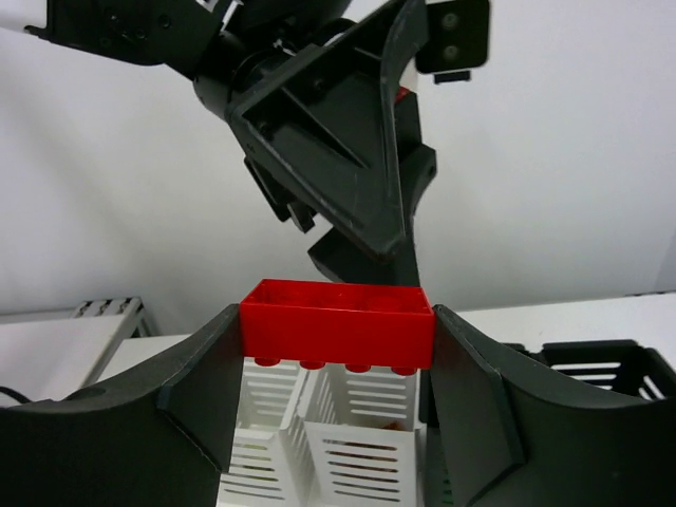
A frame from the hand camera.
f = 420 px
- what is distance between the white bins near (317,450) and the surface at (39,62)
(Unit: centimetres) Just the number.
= 50.3
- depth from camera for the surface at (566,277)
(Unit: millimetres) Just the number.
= 607
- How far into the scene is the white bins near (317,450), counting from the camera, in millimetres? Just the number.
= 288
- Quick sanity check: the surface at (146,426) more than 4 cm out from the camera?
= yes
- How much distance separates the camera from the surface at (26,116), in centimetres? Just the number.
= 48.5
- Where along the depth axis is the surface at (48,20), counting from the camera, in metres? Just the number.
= 0.183
